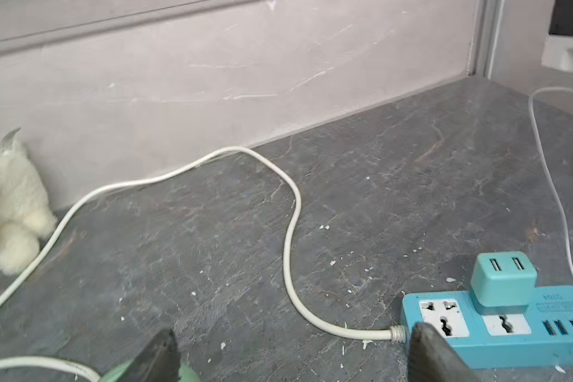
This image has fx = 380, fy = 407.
Q: Find which of the teal power block at 561,332 and the smooth teal cube charger is closer to the robot's fingertips.
A: smooth teal cube charger
